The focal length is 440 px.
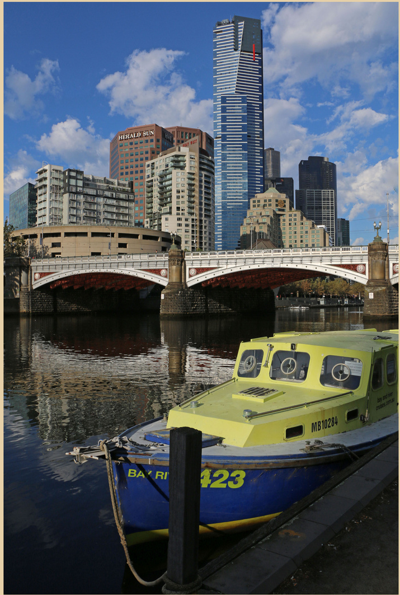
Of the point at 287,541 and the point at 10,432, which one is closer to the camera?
the point at 287,541

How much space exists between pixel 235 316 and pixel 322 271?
60.1 feet

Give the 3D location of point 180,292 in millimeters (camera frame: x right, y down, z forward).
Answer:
(-2643, -664, 60102)

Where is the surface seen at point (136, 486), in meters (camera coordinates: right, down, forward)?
(-0.95, 2.82, 6.63)

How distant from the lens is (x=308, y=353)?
931 cm

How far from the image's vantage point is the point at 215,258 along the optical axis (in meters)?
58.2

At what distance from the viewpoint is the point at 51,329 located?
1864 inches

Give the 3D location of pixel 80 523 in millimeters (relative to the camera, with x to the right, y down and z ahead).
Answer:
(-2042, 3876, 7622)

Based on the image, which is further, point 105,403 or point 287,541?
point 105,403

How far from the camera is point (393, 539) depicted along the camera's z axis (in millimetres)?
5183

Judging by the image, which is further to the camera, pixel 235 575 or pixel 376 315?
pixel 376 315

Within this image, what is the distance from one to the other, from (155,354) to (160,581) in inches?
876

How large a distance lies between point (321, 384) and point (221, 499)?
3539 millimetres

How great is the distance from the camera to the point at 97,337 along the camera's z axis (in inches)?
1537

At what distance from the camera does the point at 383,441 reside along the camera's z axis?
8.19 metres

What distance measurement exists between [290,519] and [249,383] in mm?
4177

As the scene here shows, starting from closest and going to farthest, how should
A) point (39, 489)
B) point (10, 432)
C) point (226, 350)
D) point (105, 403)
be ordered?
point (39, 489), point (10, 432), point (105, 403), point (226, 350)

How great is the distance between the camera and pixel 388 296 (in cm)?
4904

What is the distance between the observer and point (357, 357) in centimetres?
916

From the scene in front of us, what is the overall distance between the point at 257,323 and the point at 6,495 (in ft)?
155

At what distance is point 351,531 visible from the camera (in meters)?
5.33

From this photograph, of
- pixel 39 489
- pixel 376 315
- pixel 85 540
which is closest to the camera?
pixel 85 540

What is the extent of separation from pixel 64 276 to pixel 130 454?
64.7m
